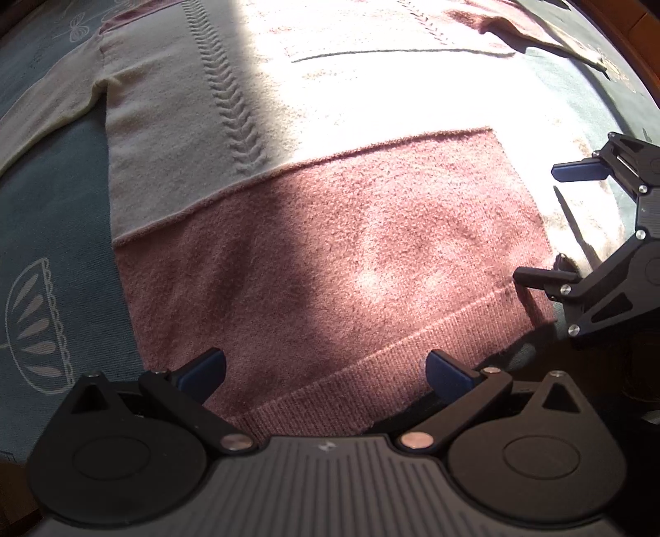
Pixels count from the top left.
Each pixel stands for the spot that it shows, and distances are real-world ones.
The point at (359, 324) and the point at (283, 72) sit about nineteen centimetres from each other.
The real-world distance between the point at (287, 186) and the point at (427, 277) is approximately ten centimetres.
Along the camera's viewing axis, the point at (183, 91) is nineteen centimetres out.
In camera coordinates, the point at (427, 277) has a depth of eighteen centimetres.
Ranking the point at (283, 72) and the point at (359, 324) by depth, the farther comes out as the point at (283, 72).
